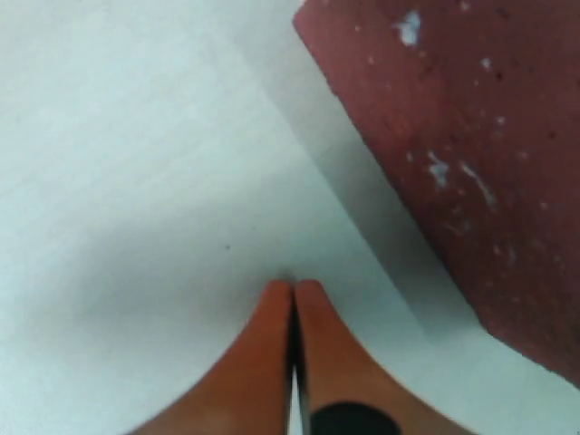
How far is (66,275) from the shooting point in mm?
115

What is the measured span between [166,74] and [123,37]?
0.044 ft

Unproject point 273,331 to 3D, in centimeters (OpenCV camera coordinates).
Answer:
(-0.3, 2.7, 8.9)

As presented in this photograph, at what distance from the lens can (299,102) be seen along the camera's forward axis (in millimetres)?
124

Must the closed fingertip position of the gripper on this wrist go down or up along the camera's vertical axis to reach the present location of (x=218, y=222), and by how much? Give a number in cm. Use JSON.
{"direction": "up", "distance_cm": 2.5}

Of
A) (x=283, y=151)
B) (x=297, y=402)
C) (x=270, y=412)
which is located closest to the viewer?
(x=270, y=412)

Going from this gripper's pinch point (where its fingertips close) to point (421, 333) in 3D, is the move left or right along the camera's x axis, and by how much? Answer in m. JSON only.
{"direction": "right", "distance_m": 0.039}

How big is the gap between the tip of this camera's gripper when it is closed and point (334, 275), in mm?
18

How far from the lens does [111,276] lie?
0.386 feet

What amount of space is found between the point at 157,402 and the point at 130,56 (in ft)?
0.303

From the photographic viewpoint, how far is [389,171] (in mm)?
125

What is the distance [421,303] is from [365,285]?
0.019 meters

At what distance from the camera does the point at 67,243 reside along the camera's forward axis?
0.115 metres

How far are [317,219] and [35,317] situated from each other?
7.8 centimetres

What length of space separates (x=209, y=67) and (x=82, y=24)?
3.2cm

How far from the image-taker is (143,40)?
0.377 ft

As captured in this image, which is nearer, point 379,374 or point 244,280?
point 379,374

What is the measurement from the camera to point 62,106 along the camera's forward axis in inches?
4.41

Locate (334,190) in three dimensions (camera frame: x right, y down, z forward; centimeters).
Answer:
(1.3, -0.2, 12.8)

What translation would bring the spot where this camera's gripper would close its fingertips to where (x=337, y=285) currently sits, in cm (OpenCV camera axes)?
(1.3, -0.6, 1.0)

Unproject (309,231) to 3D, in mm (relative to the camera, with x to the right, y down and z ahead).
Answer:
(6, 10, 128)

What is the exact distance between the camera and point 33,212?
0.112 metres

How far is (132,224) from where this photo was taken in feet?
0.385

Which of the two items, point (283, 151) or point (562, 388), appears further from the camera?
point (562, 388)

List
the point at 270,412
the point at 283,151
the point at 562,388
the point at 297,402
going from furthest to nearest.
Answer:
the point at 562,388 → the point at 283,151 → the point at 297,402 → the point at 270,412

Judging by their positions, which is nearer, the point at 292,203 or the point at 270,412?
the point at 270,412

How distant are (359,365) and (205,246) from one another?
59 millimetres
